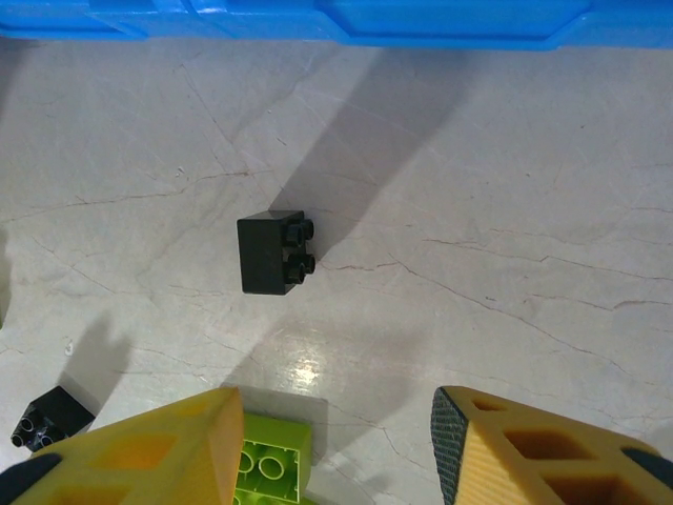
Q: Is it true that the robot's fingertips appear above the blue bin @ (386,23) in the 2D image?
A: No
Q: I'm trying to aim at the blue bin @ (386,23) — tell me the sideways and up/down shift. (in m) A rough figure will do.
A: Right by 0.02 meters / up by 0.08 meters
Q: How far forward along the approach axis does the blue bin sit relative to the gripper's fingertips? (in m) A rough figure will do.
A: About 0.08 meters
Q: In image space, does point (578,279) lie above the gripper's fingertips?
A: Yes
